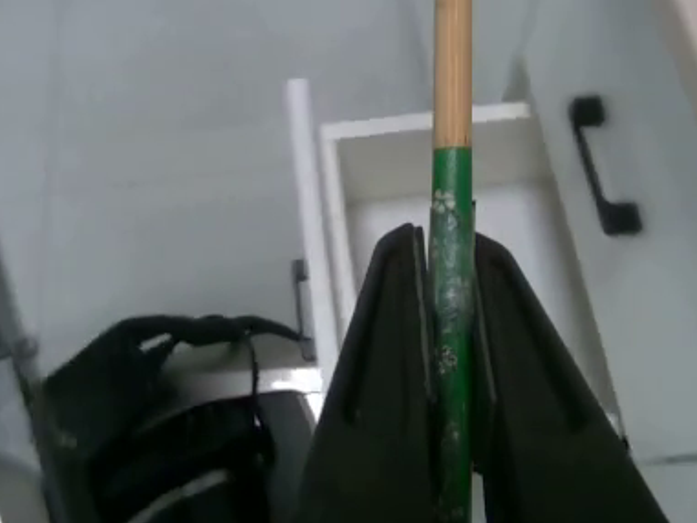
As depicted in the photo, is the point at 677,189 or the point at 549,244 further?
the point at 549,244

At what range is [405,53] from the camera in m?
1.20

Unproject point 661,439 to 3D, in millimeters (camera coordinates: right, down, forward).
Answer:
(189, 108, 343)

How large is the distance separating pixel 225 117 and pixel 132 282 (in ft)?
1.22

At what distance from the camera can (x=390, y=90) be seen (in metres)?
1.17

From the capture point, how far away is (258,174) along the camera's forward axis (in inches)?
45.84

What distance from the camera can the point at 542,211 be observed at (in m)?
0.69

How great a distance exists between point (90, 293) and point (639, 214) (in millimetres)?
1031

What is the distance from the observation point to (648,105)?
0.30 meters

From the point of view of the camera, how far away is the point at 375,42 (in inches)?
47.77

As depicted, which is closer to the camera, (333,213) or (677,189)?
(677,189)

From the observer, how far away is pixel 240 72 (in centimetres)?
124.2

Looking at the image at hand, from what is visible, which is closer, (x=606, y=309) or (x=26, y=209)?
(x=606, y=309)

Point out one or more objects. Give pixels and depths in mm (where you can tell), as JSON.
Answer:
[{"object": "chopsticks", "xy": [450, 158]}, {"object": "drawer", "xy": [399, 165], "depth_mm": 625}]

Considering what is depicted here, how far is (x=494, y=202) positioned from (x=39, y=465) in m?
0.54

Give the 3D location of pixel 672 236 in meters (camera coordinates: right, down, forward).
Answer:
(0.170, -0.013, 0.298)

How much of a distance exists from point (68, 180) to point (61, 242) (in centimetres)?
13.2

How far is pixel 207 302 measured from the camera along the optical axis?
1.09 meters
